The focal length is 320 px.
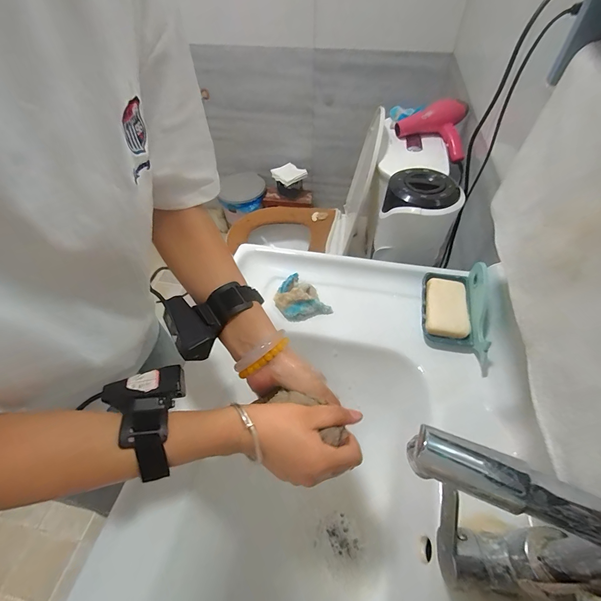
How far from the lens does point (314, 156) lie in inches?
65.07

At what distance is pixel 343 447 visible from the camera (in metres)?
0.295

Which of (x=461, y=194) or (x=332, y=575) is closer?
(x=332, y=575)

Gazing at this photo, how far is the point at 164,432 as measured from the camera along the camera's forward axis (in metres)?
0.271

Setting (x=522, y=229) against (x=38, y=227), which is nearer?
(x=38, y=227)

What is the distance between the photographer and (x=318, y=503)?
0.471m

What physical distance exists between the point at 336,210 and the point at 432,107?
0.492 m

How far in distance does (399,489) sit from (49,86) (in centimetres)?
55.0

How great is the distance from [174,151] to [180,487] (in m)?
0.365

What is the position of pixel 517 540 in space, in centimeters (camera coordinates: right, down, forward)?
(17.9, 19.8, 26.7)

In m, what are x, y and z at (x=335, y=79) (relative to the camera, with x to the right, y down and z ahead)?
(0.159, -1.005, 1.470)

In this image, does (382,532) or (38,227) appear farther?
(382,532)

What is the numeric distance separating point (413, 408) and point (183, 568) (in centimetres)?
33.8

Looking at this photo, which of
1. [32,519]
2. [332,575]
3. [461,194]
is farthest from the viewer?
[32,519]

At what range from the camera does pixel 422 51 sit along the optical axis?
1.314m

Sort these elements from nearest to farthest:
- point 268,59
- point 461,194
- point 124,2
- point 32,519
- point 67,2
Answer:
point 67,2 < point 124,2 < point 461,194 < point 32,519 < point 268,59

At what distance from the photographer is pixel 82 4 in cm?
18.4

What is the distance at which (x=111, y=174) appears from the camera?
238 mm

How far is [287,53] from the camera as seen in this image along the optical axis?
4.723 ft

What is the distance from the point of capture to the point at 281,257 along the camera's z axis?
595mm

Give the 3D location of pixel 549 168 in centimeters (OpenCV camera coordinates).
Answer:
(24.3, -12.9, 31.6)

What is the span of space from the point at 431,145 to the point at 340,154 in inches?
31.52

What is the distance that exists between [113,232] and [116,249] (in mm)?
17
